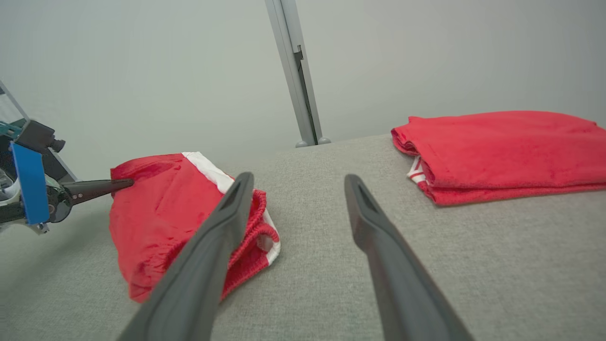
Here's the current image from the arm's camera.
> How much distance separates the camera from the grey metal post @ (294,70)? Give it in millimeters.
605 millimeters from the camera.
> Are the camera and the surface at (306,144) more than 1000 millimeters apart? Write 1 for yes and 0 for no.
0
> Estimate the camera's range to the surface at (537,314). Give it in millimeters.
About 130 millimeters from the camera.
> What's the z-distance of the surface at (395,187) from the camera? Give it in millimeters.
The depth is 248 millimeters.
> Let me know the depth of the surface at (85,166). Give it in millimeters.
The depth is 892 millimeters.
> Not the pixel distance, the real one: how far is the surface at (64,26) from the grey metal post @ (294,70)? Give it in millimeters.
My estimate is 658 millimeters.
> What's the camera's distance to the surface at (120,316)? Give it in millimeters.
Looks like 190 millimeters.
